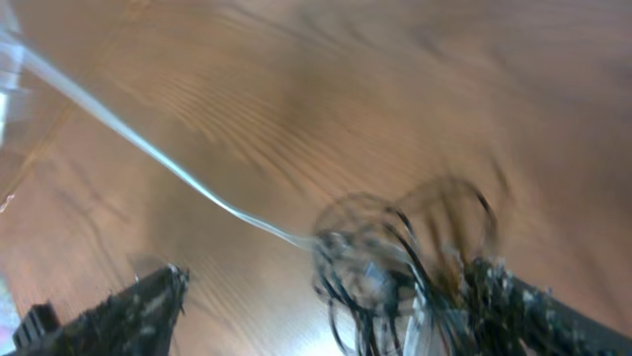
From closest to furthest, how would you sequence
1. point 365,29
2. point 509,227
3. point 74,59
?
point 509,227, point 365,29, point 74,59

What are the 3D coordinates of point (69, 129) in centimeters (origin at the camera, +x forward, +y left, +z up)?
(71.0, 54.5, 10.6)

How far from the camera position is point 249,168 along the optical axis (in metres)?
0.443

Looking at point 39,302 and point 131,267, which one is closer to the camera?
point 131,267

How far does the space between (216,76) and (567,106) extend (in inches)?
18.90

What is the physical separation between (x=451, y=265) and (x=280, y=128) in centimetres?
27.1

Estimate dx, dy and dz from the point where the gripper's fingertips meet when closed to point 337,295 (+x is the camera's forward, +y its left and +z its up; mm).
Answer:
(241, -25, -89)

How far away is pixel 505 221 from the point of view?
11.42 inches

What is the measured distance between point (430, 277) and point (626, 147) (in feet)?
0.649

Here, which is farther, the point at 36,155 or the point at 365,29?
the point at 36,155

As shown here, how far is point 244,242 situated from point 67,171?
499mm

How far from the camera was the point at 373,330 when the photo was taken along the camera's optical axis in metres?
0.309

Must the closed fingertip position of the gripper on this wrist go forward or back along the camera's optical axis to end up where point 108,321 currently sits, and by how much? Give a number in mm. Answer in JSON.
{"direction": "back", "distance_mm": 29}

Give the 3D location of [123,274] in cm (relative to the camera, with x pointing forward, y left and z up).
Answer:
(48.7, 29.0, -15.0)

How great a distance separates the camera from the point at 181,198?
484 millimetres

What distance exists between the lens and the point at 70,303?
1.709 feet

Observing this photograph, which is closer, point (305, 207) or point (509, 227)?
point (509, 227)

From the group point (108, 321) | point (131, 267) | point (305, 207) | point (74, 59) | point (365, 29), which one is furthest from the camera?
point (74, 59)

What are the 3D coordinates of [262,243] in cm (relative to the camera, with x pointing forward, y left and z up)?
(39.6, 6.3, -8.3)

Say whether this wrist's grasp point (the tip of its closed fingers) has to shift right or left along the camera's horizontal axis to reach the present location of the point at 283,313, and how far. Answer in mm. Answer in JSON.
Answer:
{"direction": "left", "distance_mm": 32}

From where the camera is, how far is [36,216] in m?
0.657

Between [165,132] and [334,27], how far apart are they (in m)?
0.331

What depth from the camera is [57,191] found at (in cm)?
64.9

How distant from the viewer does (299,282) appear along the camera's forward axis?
358 millimetres

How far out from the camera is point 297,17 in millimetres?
499

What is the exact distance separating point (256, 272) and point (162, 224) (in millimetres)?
192

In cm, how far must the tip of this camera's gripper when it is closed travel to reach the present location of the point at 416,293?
24.2
